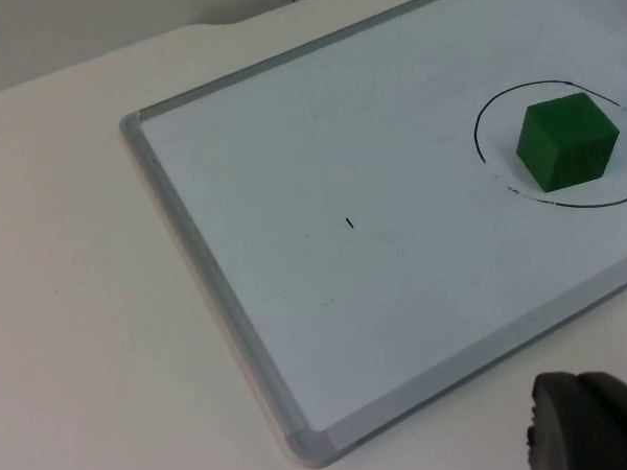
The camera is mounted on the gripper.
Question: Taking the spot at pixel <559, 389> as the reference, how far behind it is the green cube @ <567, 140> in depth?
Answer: 36.4 centimeters

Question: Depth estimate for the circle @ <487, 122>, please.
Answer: 56.8 centimeters

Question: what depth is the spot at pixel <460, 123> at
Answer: 57.1 centimeters

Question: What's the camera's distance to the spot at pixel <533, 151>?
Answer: 50.4 centimeters

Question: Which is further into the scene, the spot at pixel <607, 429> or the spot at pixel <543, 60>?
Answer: The spot at pixel <543, 60>

